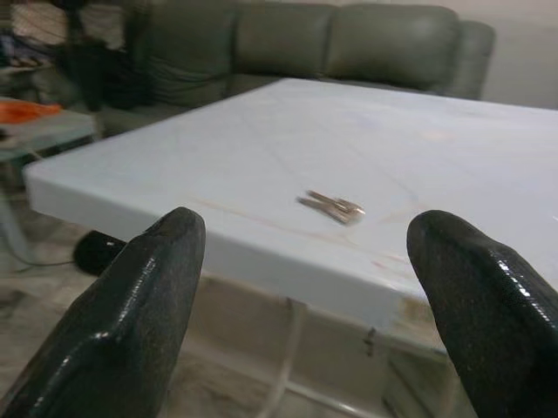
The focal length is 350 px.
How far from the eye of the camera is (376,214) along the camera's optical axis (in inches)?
11.75

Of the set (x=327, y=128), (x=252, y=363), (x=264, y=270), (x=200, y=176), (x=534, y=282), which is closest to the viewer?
(x=534, y=282)

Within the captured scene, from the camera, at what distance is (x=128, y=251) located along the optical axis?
7.2 cm

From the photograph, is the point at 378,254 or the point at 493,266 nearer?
the point at 493,266

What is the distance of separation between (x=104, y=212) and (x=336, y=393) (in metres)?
0.823

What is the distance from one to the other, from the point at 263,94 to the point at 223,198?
1.637 ft

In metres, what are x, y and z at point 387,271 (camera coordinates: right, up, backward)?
(0.071, -0.044, -0.231)

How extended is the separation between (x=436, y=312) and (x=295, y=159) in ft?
1.083

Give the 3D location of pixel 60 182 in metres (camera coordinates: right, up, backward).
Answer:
(-0.197, 0.020, -0.318)

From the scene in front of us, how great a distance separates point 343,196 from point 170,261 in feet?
0.884

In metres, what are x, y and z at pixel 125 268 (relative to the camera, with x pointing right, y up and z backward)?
(-0.029, -0.012, -0.066)

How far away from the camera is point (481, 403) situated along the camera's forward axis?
0.071 metres

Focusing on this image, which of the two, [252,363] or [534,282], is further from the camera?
[252,363]

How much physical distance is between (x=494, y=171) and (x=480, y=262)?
0.403 metres

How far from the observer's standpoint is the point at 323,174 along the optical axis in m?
0.373

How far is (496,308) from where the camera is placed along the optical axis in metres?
0.065

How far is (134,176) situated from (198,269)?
0.901ft

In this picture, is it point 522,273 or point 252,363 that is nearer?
point 522,273

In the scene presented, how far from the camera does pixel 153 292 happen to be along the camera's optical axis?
0.210 feet

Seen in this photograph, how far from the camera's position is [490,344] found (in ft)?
0.221

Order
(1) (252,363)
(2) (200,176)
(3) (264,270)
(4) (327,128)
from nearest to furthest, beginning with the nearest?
(3) (264,270) → (2) (200,176) → (4) (327,128) → (1) (252,363)

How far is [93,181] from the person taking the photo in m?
0.326

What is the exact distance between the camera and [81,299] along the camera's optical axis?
0.200 feet
